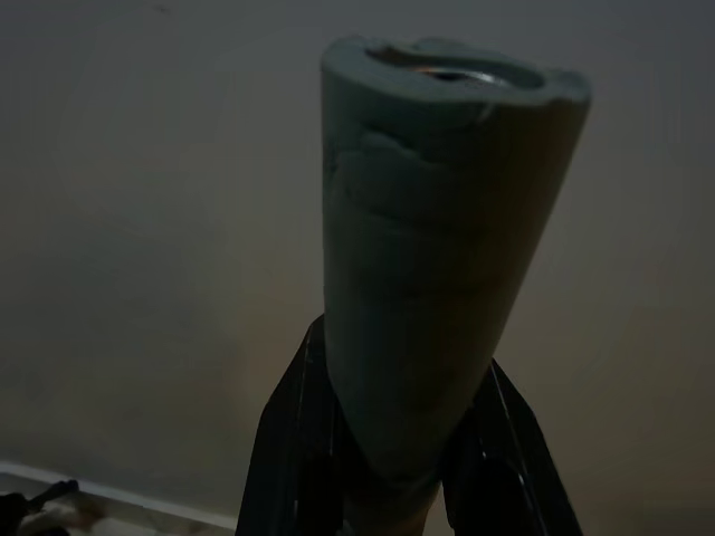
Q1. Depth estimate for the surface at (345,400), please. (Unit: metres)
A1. 0.066 m

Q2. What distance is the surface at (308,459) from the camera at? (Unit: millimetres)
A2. 61 mm

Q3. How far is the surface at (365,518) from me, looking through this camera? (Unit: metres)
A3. 0.078 m

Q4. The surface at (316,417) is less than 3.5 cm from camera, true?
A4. no

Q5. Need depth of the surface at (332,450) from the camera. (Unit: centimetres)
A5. 6.3 cm

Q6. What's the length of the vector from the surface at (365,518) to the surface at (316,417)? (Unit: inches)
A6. 1.0 in

